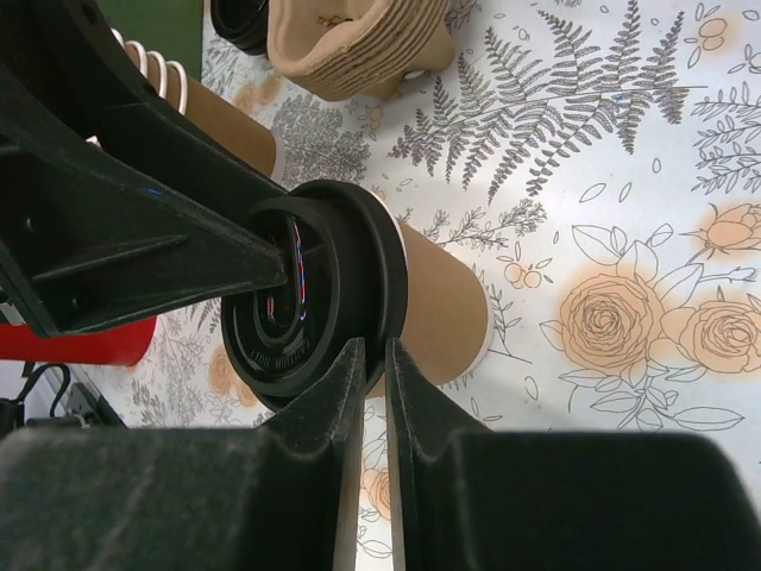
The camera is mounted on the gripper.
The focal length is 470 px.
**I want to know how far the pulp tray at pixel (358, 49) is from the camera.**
22.3 cm

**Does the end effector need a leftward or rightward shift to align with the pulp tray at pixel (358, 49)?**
left

